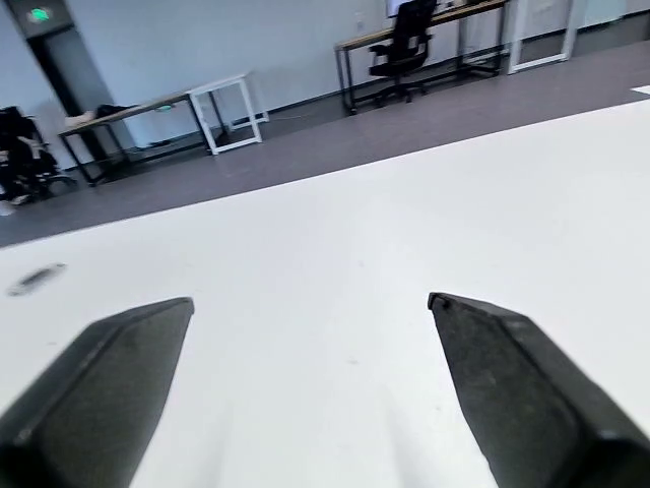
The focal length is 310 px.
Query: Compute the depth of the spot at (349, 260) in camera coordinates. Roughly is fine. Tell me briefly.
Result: About 268 mm from the camera.
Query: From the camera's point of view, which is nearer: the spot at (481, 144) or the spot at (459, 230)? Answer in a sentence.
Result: The spot at (459, 230) sits closer.
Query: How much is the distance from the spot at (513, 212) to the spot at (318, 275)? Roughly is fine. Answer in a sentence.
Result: I'd say 178 mm.
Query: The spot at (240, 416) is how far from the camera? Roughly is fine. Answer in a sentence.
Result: The spot at (240, 416) sits about 178 mm away.
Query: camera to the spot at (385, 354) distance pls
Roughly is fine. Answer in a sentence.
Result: The spot at (385, 354) sits about 189 mm away.
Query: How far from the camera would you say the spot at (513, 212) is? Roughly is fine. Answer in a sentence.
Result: The camera is 269 mm from the spot at (513, 212).
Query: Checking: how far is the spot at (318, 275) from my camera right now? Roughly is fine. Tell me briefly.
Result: Roughly 267 mm.
